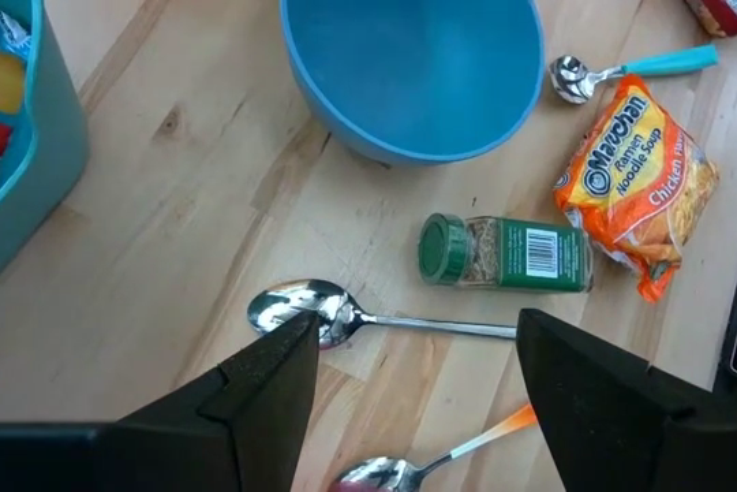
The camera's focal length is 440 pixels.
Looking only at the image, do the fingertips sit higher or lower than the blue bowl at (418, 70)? lower
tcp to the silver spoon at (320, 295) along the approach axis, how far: around 14.1 centimeters
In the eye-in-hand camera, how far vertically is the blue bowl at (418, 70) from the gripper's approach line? 6.8 centimeters up
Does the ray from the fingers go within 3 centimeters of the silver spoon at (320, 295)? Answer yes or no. no
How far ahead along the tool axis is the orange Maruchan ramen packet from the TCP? around 20.9 centimeters
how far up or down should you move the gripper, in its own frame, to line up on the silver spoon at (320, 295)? 6.0 centimeters down
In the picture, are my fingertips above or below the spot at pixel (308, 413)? above
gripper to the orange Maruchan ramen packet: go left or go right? right
